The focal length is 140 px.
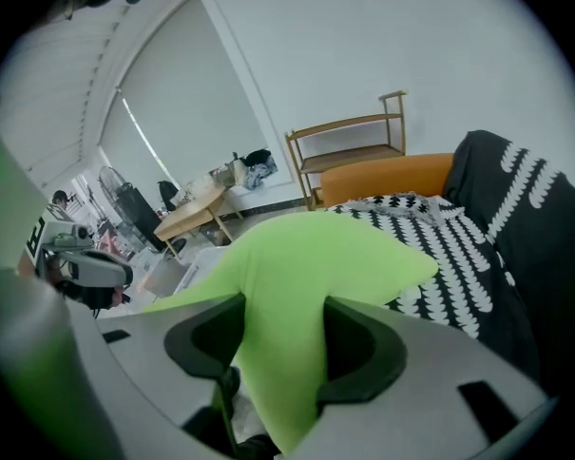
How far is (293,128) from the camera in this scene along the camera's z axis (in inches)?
38.61

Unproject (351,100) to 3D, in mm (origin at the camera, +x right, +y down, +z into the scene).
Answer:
(446, -890, 754)

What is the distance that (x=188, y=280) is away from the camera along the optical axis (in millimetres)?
790

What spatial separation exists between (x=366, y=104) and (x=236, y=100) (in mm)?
1076

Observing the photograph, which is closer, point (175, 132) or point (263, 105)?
point (263, 105)

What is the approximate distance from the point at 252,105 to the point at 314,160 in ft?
2.145

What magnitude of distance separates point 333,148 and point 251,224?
1080mm

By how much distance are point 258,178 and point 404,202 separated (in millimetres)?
1181

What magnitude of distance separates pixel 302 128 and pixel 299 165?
302 mm

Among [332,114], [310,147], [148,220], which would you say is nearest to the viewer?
[332,114]

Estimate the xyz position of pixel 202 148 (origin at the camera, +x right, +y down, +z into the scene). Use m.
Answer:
(-0.962, -0.928, 1.382)

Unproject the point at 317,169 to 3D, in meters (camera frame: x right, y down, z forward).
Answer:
(0.191, -0.376, 0.857)

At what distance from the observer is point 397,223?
0.420 m

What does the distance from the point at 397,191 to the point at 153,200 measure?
11.529 feet

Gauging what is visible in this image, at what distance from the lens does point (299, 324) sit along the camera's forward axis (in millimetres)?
86

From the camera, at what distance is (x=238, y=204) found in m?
1.608

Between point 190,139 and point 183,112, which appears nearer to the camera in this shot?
point 183,112

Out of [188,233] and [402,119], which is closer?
[402,119]

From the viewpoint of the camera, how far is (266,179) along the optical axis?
4.334 feet

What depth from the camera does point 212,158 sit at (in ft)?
4.747

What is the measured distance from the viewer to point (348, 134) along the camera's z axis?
91.7cm

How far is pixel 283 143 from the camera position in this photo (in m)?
1.072

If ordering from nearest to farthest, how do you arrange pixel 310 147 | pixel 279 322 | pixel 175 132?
1. pixel 279 322
2. pixel 310 147
3. pixel 175 132
